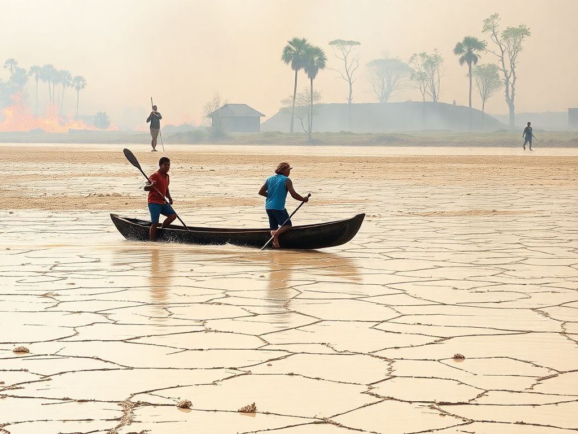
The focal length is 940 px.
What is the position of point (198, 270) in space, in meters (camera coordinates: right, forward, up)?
(-0.84, 8.66, -0.50)

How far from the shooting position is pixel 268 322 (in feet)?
20.5

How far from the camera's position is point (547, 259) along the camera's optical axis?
9.40 metres

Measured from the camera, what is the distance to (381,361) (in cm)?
518

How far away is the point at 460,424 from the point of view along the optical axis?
4.06 m

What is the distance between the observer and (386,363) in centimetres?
514

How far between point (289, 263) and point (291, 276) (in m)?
0.89

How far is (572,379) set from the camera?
4816 millimetres

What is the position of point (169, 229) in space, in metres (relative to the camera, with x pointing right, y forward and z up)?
(-1.37, 10.69, -0.14)

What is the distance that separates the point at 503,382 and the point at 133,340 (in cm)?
221

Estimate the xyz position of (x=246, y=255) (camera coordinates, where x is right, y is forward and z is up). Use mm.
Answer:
(-443, 9747, -402)

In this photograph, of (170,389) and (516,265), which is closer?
(170,389)

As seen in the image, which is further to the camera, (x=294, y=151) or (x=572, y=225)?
(x=294, y=151)

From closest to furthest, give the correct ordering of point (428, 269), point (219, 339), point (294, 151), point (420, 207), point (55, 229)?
point (219, 339), point (428, 269), point (55, 229), point (420, 207), point (294, 151)

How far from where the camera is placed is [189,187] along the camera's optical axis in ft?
67.9

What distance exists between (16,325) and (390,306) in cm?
264

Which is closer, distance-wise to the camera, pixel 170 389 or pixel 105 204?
pixel 170 389

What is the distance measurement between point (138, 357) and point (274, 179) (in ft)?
17.8

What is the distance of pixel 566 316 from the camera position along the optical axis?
6.48 meters

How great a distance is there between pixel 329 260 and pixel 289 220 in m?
0.87

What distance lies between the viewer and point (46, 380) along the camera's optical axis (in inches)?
186

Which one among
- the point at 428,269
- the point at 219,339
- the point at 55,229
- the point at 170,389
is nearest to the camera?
the point at 170,389

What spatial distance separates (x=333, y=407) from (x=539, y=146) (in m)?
59.7
